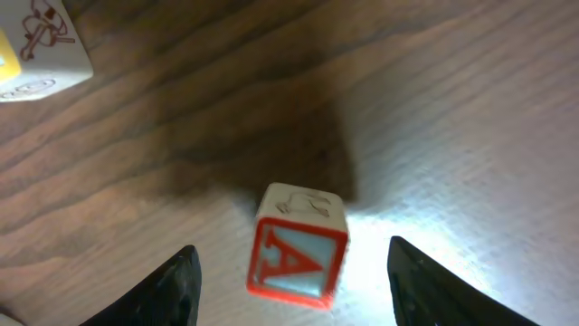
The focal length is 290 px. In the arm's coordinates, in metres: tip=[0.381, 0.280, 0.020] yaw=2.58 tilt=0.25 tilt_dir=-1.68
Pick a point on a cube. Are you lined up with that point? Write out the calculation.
Cube: at (303, 237)
Spot straight below the gripper: (285, 269)
Offset right in the image ≈ 0.005 m
Offset up in the image ≈ 0.013 m
Image right, in the arm's axes = (cos(yaw), sin(yaw)) = (cos(2.58), sin(2.58)) = (-0.846, 0.533)
Image up, in the arm's axes = (-sin(yaw), cos(yaw)) = (-0.533, -0.846)
Move = offset right × image right + offset up × image up = 0.005 × (-0.846, 0.533) + 0.013 × (-0.533, -0.846) = (-0.011, -0.008) m
Goal = tip + move = (0.381, 0.280) + (-0.011, -0.008) = (0.370, 0.272) m
Distance to move = √((-0.011)² + (-0.008)²) = 0.014 m
Lined up (within 0.02 m)? 0.014 < 0.02, so yes
